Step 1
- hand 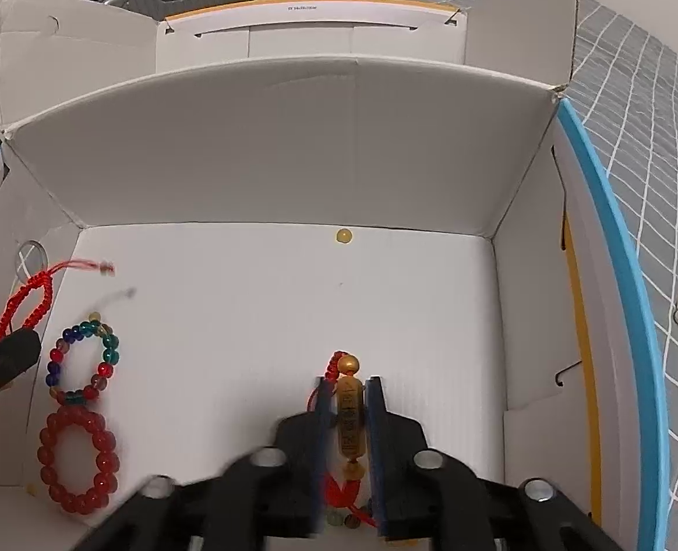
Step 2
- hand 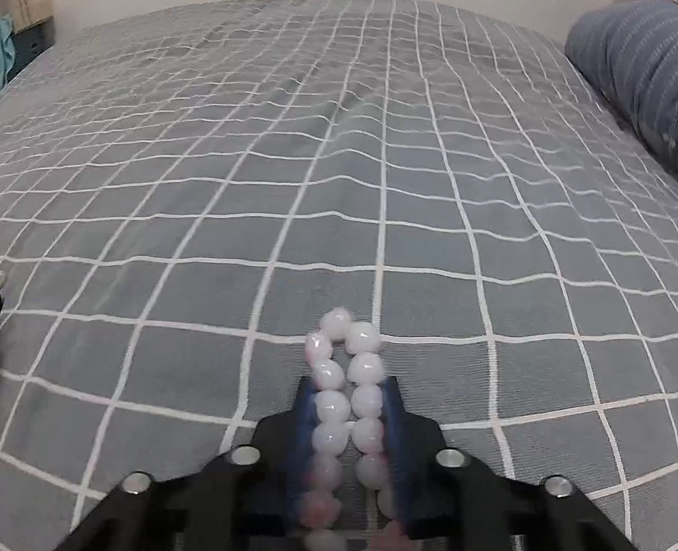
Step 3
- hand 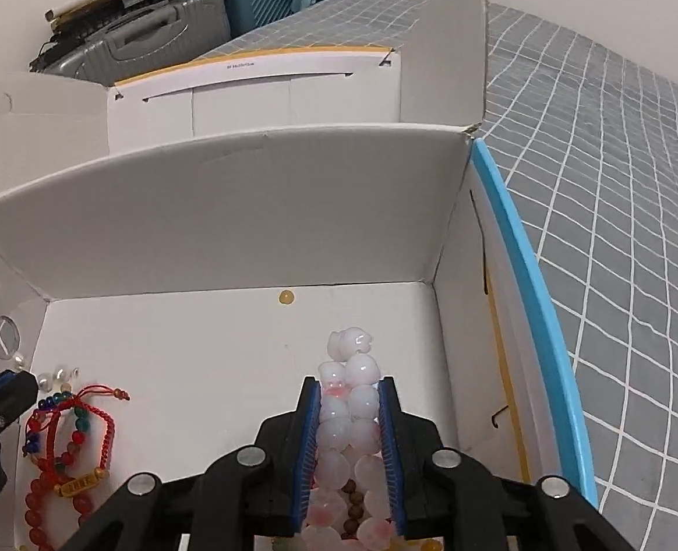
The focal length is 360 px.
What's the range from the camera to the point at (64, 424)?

18.2 cm

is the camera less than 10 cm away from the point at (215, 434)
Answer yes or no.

no

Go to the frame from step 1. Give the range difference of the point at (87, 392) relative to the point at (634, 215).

-7.1 cm

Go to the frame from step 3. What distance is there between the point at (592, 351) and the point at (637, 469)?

9.4 cm

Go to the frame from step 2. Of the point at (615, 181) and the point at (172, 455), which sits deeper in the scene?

the point at (615, 181)

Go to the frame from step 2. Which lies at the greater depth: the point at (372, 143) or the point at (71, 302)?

the point at (372, 143)

